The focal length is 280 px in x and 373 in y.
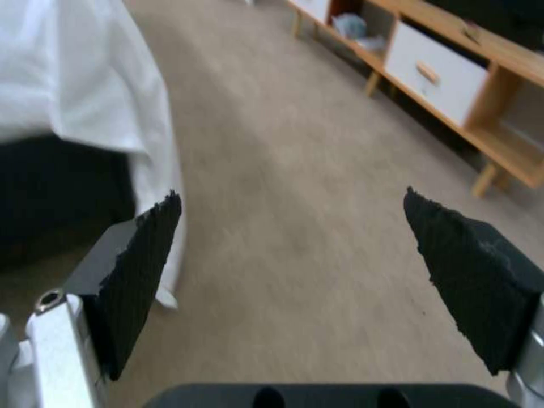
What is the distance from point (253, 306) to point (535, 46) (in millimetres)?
1322

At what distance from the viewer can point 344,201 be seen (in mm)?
1009

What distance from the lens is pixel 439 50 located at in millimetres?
1187

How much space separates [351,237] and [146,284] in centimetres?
87.1

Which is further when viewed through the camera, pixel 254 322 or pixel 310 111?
pixel 310 111

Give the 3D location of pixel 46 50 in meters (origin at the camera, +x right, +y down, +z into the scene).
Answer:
(-0.299, -0.154, 0.368)

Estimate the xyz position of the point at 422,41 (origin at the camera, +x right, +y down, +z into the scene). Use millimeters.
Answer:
(694, -556, 1247)

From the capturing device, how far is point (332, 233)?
90.4 centimetres

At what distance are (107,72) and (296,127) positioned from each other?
916mm

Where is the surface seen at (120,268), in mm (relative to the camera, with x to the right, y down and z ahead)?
(-42, 14, 78)

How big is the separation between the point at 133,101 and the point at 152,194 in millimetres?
151

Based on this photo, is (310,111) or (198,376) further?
(310,111)

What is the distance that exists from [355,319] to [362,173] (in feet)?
1.754

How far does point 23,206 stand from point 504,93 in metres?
1.585

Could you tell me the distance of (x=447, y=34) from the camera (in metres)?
1.145

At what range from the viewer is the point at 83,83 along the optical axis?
40.2 centimetres

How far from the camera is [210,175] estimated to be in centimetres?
98.2

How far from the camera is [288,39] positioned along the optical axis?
6.412ft

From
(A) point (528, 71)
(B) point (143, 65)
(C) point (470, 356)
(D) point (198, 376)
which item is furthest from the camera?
(A) point (528, 71)

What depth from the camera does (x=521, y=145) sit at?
1.120 meters

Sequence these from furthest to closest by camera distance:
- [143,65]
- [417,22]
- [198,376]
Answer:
[417,22] > [198,376] > [143,65]

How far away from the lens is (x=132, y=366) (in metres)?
0.580

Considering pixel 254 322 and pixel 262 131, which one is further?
pixel 262 131
